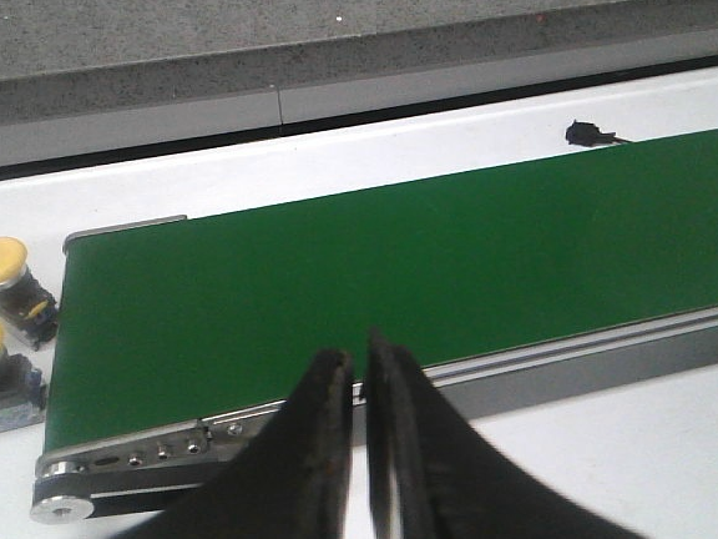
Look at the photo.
In this picture, how far from the camera is the surface at 84,468? [mm]
~306 mm.

Which has more distance from the camera: the surface at 67,211 or the surface at 673,507?
The surface at 67,211.

The surface at 188,40 is it farther from camera than the surface at 157,260? (yes/no)
Yes.

How far is the surface at 673,507 located from the surface at 473,251? [mm]
~182 mm.

Depth estimate for the surface at 511,427, please. [mm]
~385 mm.

How far back from the lens is the surface at 473,251? [mm]
~390 mm.

Report the point-to-point distance between the surface at 157,260 and the surface at 511,427. [mm]
~246 mm.

